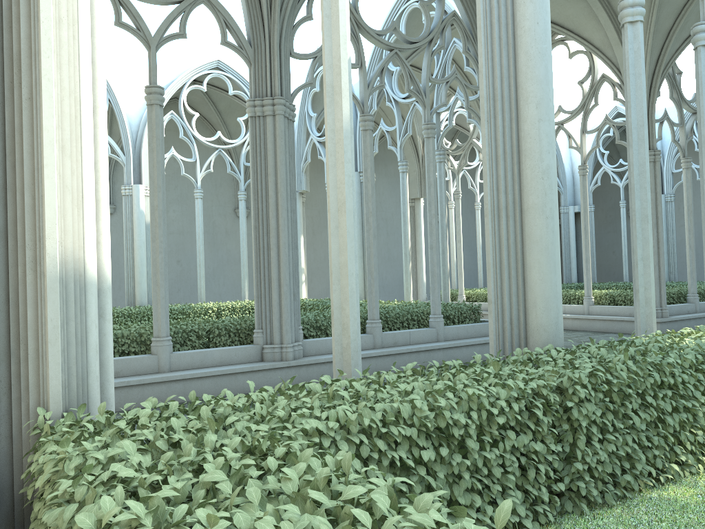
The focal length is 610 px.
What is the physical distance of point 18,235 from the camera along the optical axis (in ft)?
9.30

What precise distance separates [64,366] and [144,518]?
1550mm

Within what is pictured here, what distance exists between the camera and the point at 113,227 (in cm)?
1965

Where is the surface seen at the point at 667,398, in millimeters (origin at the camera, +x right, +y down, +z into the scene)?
(2085, 886, 4041)

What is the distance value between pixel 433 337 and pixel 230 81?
1160 cm

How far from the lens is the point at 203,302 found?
55.1ft

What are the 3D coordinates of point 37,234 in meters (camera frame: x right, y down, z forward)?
(-1.45, -0.14, 2.81)

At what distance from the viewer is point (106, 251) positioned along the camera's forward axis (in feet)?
10.5

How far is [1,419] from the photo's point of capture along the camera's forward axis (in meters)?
2.85

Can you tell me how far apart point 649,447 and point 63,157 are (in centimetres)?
403

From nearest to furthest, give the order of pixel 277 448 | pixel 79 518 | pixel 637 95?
pixel 79 518
pixel 277 448
pixel 637 95

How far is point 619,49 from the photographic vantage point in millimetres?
13463

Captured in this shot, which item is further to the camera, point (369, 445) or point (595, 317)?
point (595, 317)

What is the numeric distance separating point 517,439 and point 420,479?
0.61 meters

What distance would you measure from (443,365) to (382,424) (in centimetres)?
91

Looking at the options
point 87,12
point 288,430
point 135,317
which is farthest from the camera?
point 135,317

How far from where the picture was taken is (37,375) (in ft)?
9.25

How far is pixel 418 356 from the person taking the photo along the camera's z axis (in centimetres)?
966

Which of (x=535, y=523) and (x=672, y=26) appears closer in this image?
(x=535, y=523)

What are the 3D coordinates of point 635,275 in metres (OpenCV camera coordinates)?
(2.68, 0.11, 5.77)

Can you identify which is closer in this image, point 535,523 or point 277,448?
point 277,448

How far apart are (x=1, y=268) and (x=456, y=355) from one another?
26.6ft

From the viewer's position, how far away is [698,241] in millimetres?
25285
